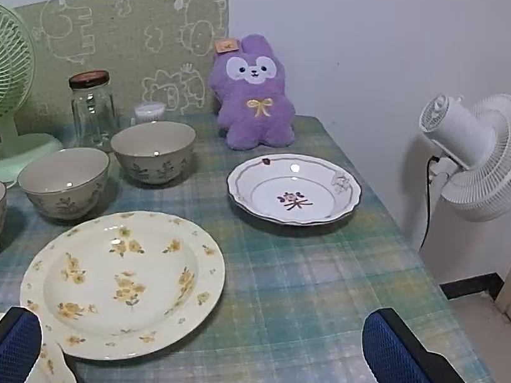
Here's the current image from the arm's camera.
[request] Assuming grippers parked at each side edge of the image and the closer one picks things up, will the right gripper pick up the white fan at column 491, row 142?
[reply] yes
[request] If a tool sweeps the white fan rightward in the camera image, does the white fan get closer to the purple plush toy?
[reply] no
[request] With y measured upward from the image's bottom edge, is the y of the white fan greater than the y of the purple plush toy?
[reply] no
